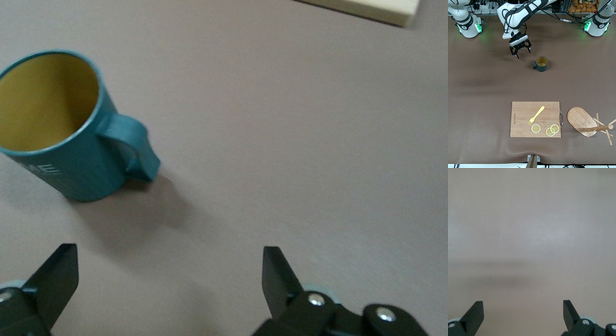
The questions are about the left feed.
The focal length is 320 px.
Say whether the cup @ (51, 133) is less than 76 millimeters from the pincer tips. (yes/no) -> No.
